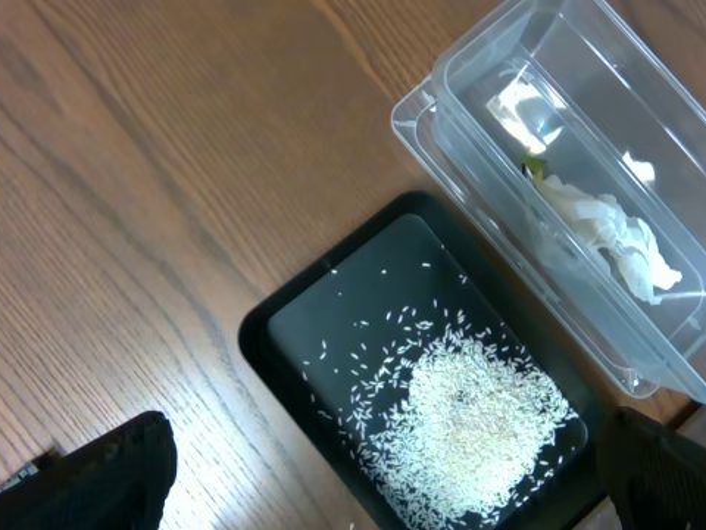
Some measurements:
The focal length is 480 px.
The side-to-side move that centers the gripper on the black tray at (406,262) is 19 mm to the right.
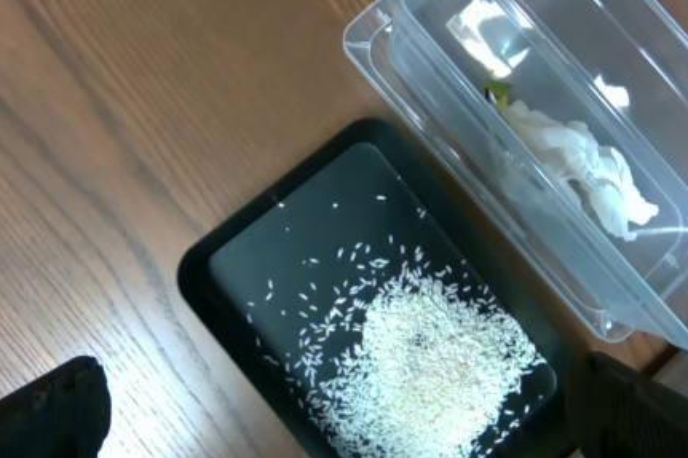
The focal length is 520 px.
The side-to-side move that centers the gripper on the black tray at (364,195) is 23 mm to the right.
